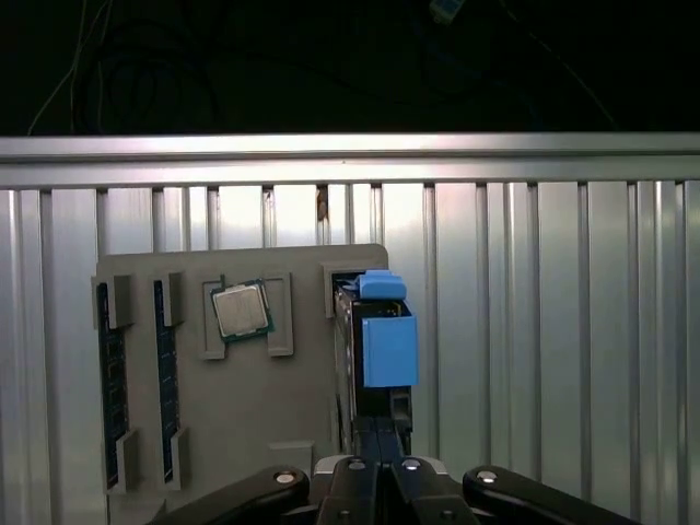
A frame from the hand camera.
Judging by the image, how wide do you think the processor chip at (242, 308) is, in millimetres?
My estimate is 35 millimetres.

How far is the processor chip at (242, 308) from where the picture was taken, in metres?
Somewhere near 0.296 metres.

